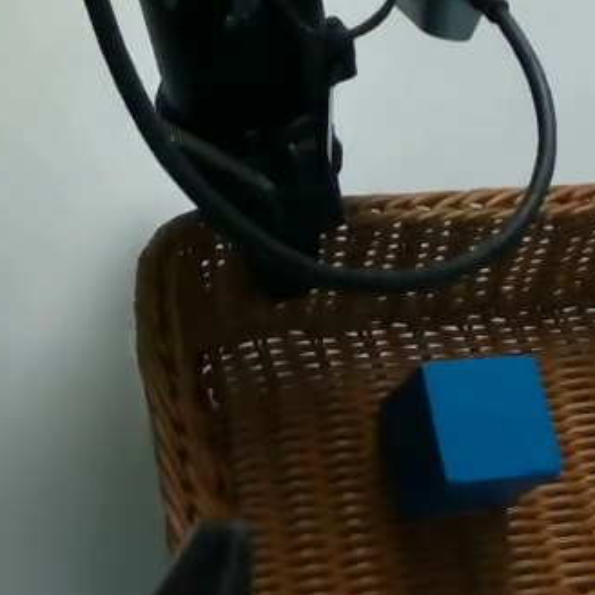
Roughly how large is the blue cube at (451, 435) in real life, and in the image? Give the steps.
Actual size ≈ 7.6 cm
Edges: (381, 444), (552, 424)
Size in pixels = √((552 − 381)² + (444 − 424)²) = 172 px
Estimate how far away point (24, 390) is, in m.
0.471
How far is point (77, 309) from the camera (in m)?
0.492
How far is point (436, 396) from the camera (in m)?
0.442
